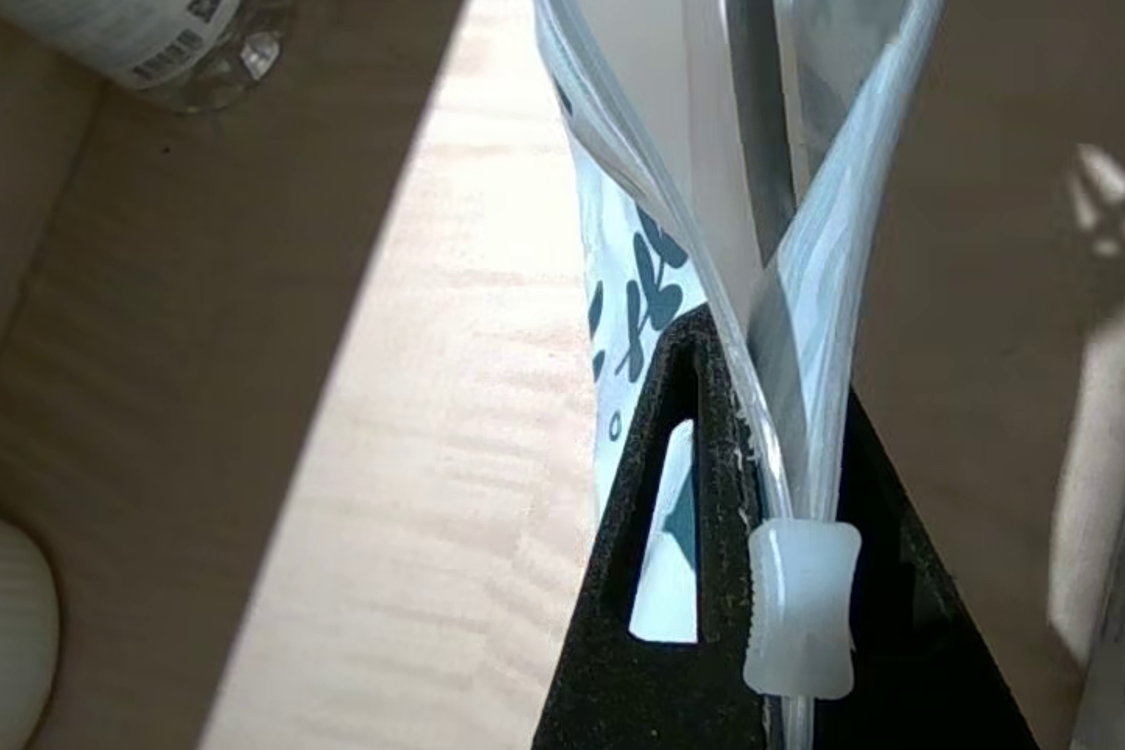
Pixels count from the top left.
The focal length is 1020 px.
Question: Need the white slider's length. In inches, please. Return JSON.
Answer: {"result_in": 0.5}

